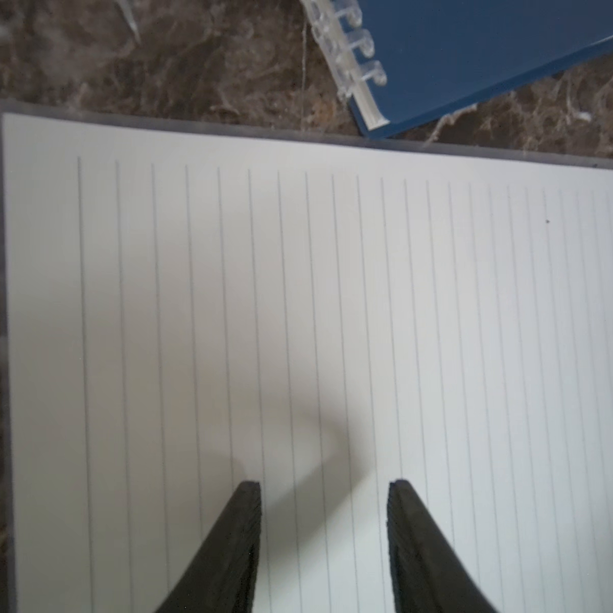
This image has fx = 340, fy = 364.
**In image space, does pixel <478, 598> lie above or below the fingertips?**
below

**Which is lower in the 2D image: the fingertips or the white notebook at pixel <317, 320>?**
the fingertips

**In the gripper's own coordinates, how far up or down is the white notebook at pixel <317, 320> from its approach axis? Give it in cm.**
3.3 up

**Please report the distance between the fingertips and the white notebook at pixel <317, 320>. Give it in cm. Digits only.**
4.9

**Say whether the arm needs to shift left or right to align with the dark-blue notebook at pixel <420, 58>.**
right

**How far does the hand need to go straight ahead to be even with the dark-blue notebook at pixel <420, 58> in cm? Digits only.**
8.1

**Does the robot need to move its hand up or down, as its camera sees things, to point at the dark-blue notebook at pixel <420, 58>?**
up

